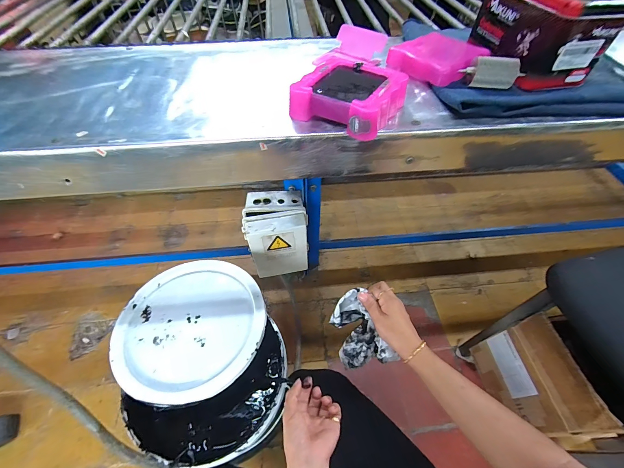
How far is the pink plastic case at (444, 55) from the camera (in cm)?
41.1
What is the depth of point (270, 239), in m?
0.73
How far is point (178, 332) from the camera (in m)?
0.58
